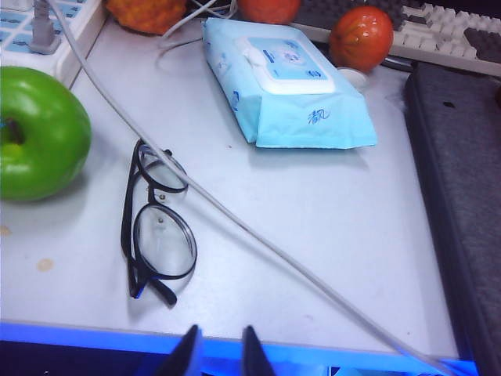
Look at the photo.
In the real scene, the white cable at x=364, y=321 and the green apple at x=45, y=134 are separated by 22.2 cm, point to point.
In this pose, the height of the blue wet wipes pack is 4.3 cm.
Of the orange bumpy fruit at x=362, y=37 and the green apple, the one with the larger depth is the orange bumpy fruit.
